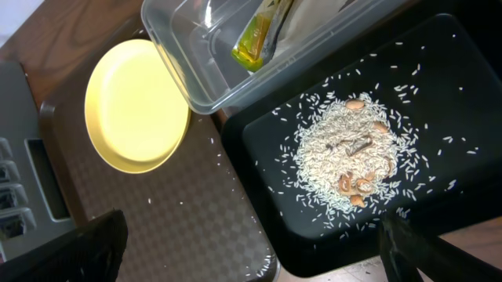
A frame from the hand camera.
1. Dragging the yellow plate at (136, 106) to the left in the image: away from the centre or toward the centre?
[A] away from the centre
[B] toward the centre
A
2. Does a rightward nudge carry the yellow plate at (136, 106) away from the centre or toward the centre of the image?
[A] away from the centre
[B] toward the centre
B
